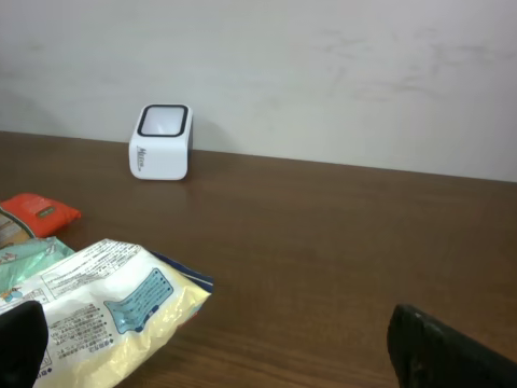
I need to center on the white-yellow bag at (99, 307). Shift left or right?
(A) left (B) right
A
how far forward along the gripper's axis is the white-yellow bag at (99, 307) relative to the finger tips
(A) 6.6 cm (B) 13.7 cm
B
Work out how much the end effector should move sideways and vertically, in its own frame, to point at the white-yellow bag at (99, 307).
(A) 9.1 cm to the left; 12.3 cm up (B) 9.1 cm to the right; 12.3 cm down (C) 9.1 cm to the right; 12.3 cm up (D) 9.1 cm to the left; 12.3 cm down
D
